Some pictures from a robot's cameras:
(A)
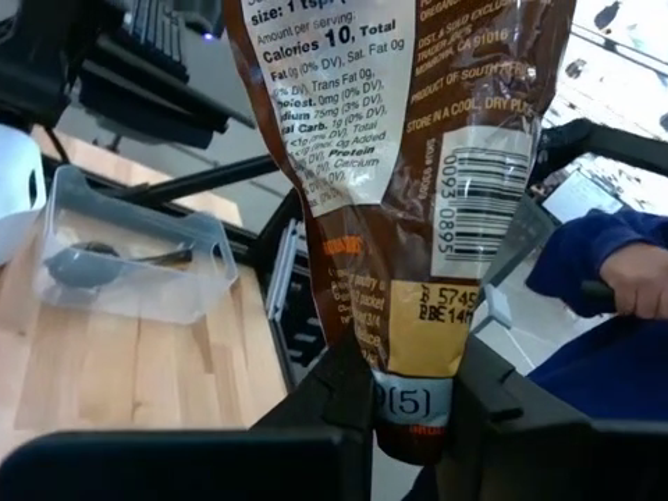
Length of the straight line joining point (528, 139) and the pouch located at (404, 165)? approximately 0.8 inches
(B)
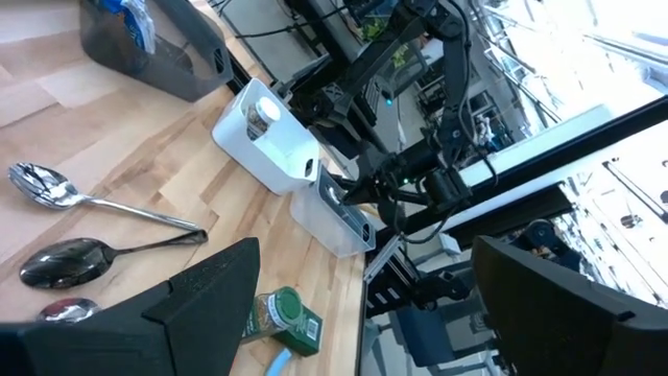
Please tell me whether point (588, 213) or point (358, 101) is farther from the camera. point (588, 213)
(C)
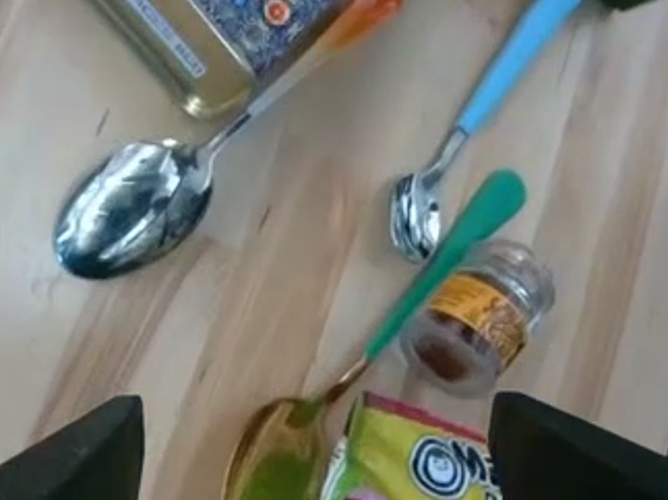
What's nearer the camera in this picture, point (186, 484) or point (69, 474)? point (69, 474)
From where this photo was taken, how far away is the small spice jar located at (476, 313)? approximately 9.6 inches
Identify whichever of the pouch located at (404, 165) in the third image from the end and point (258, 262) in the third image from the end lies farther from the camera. point (258, 262) in the third image from the end
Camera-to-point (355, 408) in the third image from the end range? approximately 2.5 inches
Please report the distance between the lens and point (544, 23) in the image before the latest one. approximately 170.8 inches
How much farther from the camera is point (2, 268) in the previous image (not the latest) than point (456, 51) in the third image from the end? 8.3 inches
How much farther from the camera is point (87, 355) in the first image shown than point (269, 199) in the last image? 7.5 inches
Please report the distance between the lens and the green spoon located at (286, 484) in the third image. approximately 8.6 inches
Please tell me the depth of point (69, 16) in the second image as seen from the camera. approximately 17.6 inches
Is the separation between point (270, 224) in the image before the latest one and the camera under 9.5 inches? no
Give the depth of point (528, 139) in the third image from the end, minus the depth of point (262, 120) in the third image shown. -6.8 inches
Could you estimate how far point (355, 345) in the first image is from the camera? approximately 3.4 inches
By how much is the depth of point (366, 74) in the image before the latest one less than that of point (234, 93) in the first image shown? 18.4 inches
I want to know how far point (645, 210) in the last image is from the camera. approximately 14.3 inches
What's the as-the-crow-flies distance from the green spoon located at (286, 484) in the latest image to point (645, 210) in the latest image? approximately 9.7 inches
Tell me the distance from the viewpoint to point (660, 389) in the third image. approximately 14.4 inches
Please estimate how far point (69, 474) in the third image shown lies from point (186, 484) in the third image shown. approximately 6.2 inches
